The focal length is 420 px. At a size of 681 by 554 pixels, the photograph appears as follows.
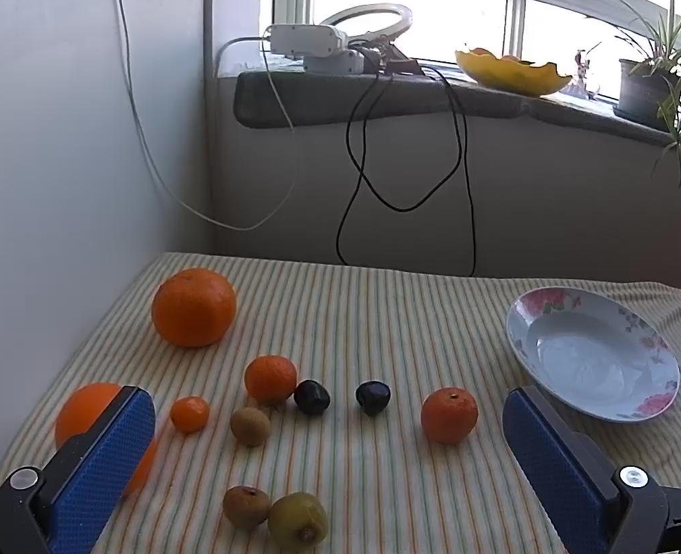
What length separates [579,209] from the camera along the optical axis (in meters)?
0.591

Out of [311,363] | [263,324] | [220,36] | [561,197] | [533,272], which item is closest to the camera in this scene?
[311,363]

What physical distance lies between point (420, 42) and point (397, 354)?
1162 mm

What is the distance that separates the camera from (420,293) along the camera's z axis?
41.4 cm

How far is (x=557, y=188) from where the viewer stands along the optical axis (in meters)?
0.578

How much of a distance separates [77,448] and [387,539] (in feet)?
0.615

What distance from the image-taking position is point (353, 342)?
1.143ft

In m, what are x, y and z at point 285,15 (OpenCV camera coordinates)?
(-0.161, -0.788, 1.062)

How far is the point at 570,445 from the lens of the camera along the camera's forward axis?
0.242 feet

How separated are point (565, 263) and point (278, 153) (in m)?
0.507

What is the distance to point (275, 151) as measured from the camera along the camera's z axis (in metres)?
0.579

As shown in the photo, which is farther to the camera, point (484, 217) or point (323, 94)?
point (484, 217)

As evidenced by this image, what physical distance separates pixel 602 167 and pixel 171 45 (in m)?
0.650

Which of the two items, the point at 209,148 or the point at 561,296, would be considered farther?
the point at 209,148

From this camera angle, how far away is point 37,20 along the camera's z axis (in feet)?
0.640

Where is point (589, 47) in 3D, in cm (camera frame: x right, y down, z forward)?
(84.7, -76.3, 105.0)

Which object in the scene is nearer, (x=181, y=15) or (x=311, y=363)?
(x=311, y=363)

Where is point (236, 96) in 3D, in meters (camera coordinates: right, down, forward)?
(-0.148, -0.257, 0.540)

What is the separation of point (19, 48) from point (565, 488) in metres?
0.357

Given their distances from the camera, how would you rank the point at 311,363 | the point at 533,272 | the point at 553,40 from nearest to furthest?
the point at 311,363, the point at 533,272, the point at 553,40

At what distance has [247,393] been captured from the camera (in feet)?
0.960

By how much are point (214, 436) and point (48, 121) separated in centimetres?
26.4

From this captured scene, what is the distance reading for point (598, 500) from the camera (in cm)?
5.9
